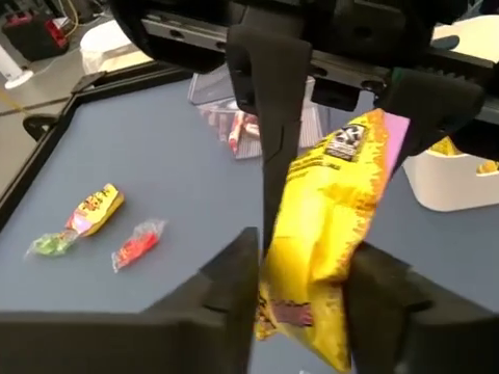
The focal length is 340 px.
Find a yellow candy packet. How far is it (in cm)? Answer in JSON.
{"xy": [339, 175], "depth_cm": 9.2}
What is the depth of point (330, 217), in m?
0.090
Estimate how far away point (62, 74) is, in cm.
321.4
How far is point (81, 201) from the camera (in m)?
0.469
